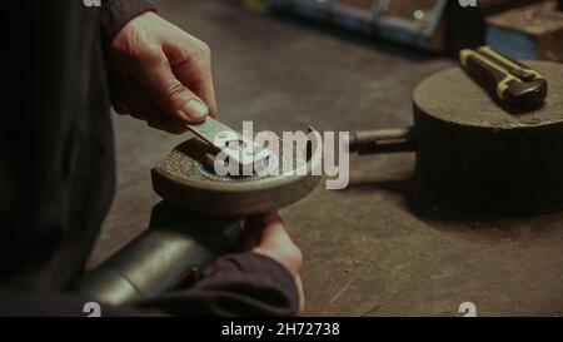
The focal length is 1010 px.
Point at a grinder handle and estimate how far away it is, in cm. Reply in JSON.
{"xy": [162, 256], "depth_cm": 77.3}
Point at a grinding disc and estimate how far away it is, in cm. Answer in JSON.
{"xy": [228, 191], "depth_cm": 77.4}
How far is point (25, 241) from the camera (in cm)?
65.3
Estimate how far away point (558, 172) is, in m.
0.986
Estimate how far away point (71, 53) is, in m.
0.652
